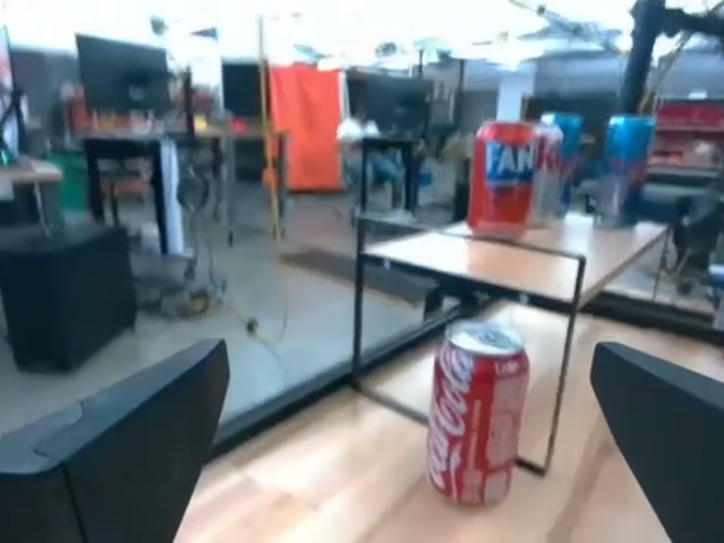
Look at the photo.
Someone ordered these by distance from the lens, farthest first: the Coca-Cola can at column 481, row 367, then the blue can at column 566, row 121. Is that wrong or correct?
Answer:
wrong
Which side of the blue can at column 566, row 121 would you tap to send it toward the middle of the picture, right or left?
Answer:
right
Which of the Coca-Cola can at column 481, row 367 or the blue can at column 566, row 121 survives longer if the picture is cropped upward from its bottom?
Answer:
the blue can
Turn this picture through a full turn: is the blue can at column 566, row 121 then on the left or right of it?
Answer:
right
